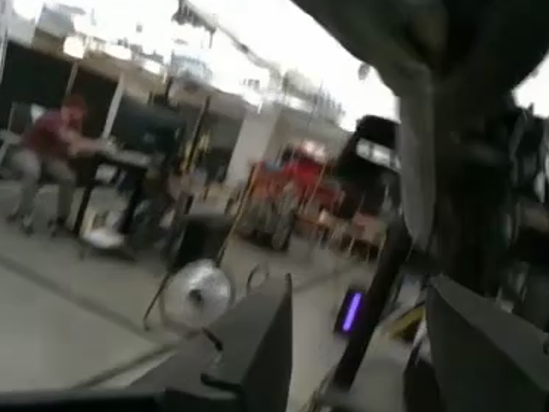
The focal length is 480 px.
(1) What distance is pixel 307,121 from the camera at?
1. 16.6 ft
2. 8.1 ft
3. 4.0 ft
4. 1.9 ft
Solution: 1
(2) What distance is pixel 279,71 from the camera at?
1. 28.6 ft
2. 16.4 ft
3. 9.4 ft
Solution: 2
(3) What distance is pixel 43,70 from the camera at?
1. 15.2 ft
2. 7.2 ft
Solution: 1
